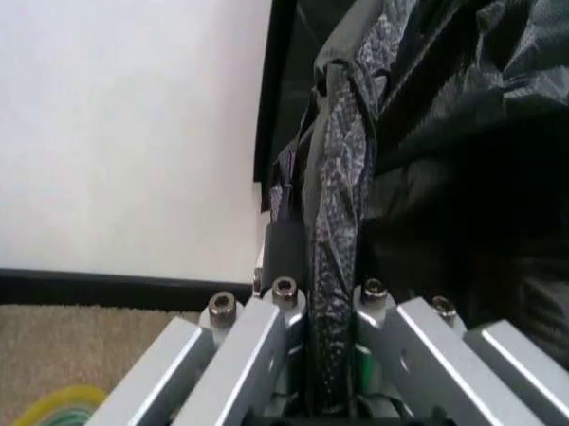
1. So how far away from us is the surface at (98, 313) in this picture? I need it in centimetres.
Close to 49.3 centimetres.
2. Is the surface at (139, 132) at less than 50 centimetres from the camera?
yes
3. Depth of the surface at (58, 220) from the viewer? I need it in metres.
It's 0.421 metres away.
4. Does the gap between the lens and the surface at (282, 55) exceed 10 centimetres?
yes
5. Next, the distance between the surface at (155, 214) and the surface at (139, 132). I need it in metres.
Close to 0.097 metres.
